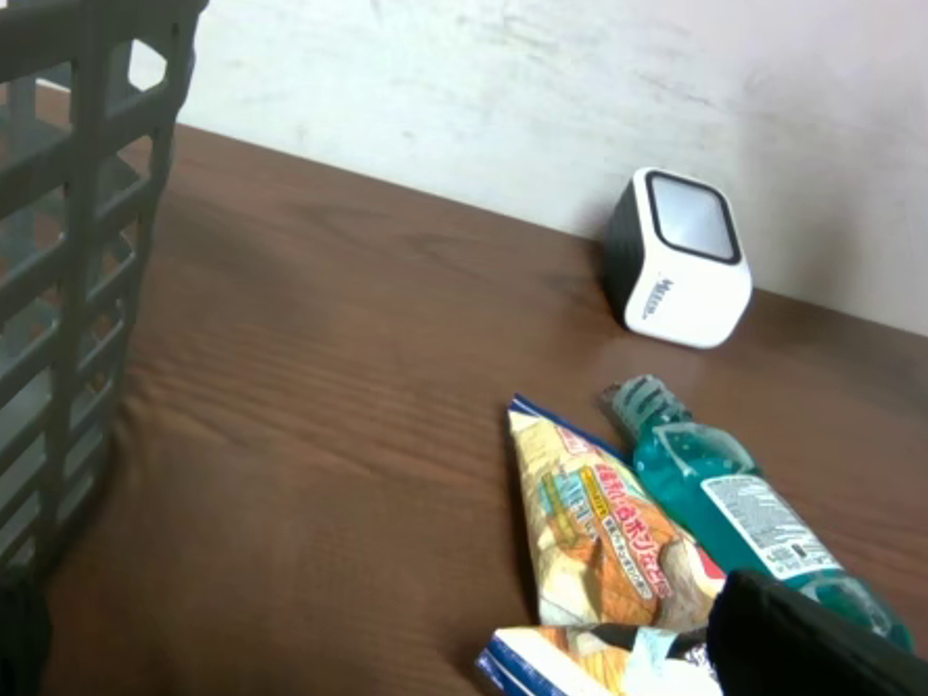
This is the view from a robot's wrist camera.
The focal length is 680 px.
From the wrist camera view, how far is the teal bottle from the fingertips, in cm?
28.7 centimeters.
